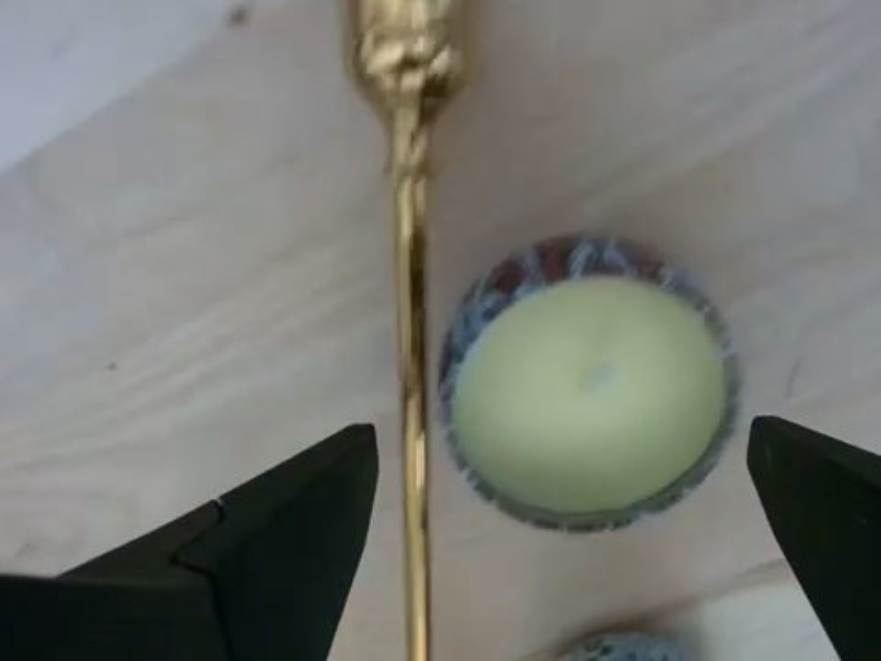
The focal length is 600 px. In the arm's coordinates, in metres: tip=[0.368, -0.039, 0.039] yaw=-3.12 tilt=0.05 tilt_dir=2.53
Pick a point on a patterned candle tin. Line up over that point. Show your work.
Patterned candle tin: at (590, 397)
Going straight down, the gripper lands at: (553, 414)
Offset right in the picture ≈ 0.007 m
Offset up in the picture ≈ 0.004 m
Picture right, in the arm's axes = (cos(yaw), sin(yaw)) = (cos(-3.12), sin(-3.12)) = (-1.000, -0.022)
Picture up, in the arm's axes = (-sin(yaw), cos(yaw)) = (0.022, -1.000)
Move = offset right · picture right + offset up · picture up = 0.007 · (-1.000, -0.022) + 0.004 · (0.022, -1.000) = (-0.007, -0.004) m
Goal = tip + move = (0.368, -0.039) + (-0.007, -0.004) = (0.361, -0.043) m
Length of the move = √((-0.007)² + (-0.004)²) = 0.008 m
Lined up already (within 0.02 m)? 0.008 < 0.02, so yes
